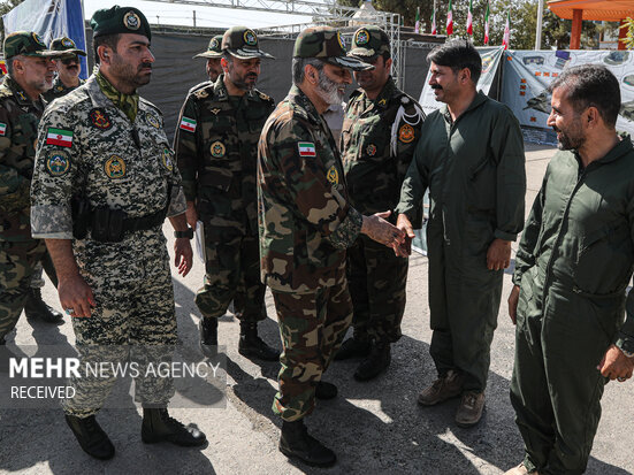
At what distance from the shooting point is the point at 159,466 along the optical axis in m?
2.61

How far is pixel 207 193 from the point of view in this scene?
3576 millimetres

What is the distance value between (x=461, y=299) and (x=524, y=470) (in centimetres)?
91

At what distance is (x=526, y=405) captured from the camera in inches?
91.5

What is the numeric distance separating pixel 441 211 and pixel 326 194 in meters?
0.82

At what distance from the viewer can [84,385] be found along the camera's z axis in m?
2.54

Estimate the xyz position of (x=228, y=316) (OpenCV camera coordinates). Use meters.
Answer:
(-0.77, 0.69, 4.46)

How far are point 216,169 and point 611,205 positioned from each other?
249 centimetres

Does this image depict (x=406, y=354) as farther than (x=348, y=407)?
Yes

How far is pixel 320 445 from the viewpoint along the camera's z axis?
2.65m

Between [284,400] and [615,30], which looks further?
[615,30]

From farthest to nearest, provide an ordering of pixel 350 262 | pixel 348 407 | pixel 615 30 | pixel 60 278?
pixel 615 30, pixel 350 262, pixel 348 407, pixel 60 278

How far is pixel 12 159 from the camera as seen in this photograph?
3449 millimetres

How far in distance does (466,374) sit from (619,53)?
478 inches

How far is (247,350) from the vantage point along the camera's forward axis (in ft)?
12.3

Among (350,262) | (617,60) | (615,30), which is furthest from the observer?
(615,30)

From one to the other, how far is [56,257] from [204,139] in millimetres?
1500

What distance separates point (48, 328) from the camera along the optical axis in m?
4.21

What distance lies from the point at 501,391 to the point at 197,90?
2.89m

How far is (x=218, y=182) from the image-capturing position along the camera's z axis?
11.6 feet

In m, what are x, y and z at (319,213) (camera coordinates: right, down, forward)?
(0.01, -0.11, 2.37)

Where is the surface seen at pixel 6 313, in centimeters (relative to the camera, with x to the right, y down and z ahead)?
(-207, 51, 345)

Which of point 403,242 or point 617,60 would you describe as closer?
point 403,242
